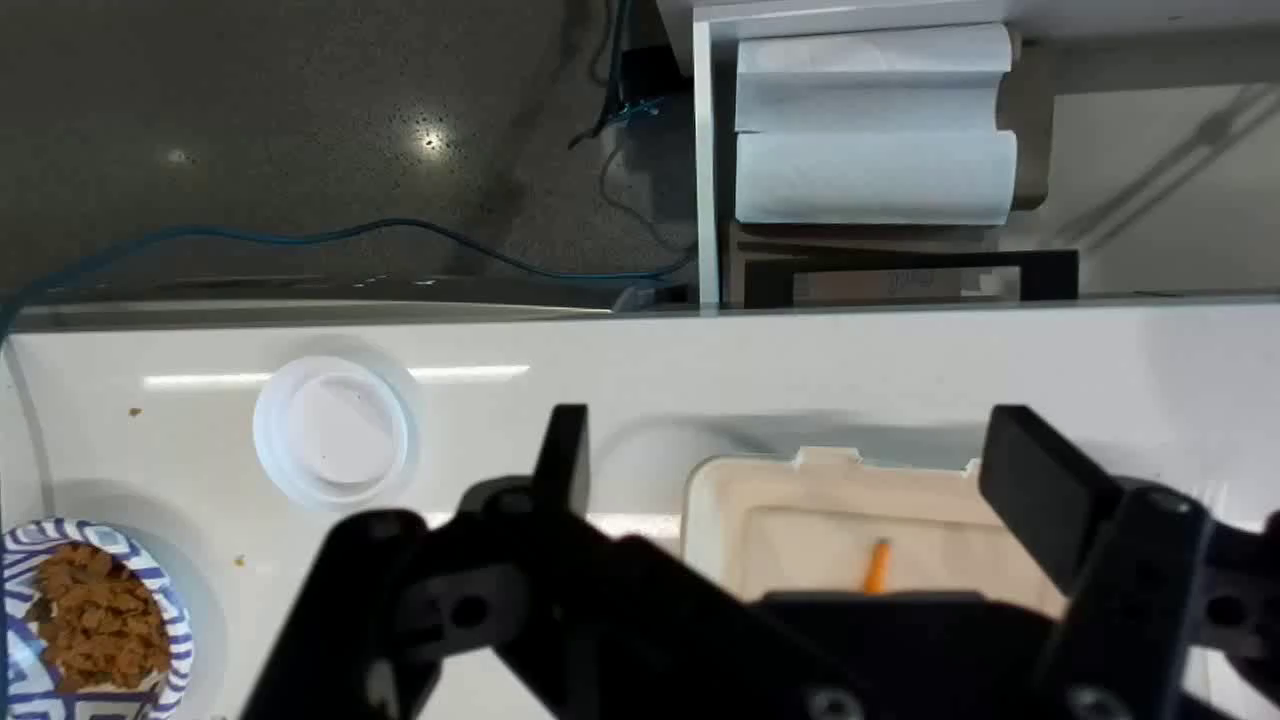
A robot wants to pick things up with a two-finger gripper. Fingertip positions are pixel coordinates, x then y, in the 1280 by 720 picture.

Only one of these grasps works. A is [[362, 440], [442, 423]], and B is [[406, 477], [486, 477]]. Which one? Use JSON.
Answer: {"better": "A", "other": "finger_hits_object"}

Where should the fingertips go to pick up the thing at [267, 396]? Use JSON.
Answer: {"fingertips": [[241, 457], [328, 424]]}

